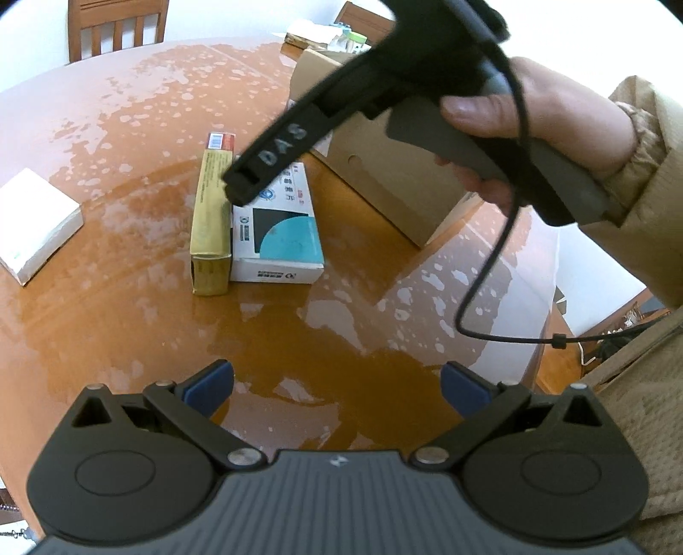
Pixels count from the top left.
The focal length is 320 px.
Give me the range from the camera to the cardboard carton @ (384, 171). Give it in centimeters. 27.4
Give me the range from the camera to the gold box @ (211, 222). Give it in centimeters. 17.6
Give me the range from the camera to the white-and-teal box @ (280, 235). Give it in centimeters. 20.7
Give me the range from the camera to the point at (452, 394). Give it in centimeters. 12.5
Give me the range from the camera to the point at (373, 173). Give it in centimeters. 28.3
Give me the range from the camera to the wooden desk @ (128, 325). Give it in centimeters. 16.0
